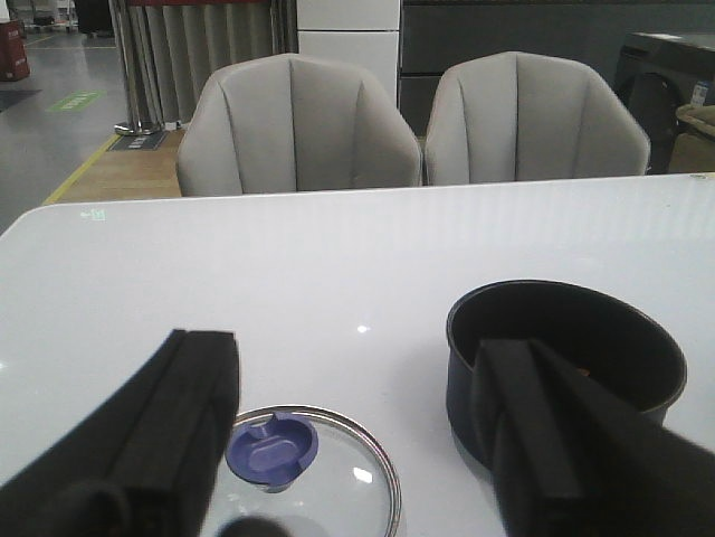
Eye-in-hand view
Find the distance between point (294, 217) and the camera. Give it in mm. 828
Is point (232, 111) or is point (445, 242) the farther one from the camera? point (232, 111)
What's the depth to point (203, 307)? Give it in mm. 615
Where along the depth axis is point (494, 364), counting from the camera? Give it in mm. 102
